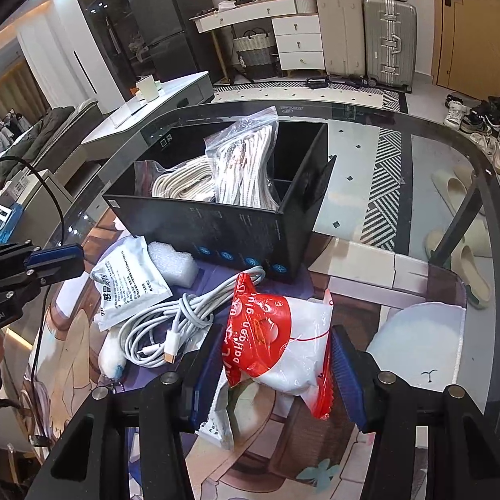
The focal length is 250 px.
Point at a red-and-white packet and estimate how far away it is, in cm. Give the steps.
Pixel: (275, 341)
Edge pixels: (225, 334), (329, 355)
Apparent size = sqrt((329 - 225)^2 + (355 - 334)^2) = 106 px
Physical size: about 4.9 cm
Distance = focal length * physical size / apparent size = 250 * 4.9 / 106 = 11.6 cm
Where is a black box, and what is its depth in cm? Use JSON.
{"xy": [233, 236], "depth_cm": 15.8}
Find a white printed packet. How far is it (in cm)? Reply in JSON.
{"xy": [126, 277], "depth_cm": 17.3}
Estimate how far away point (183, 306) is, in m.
0.158
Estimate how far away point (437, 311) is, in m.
0.158
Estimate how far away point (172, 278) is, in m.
0.188
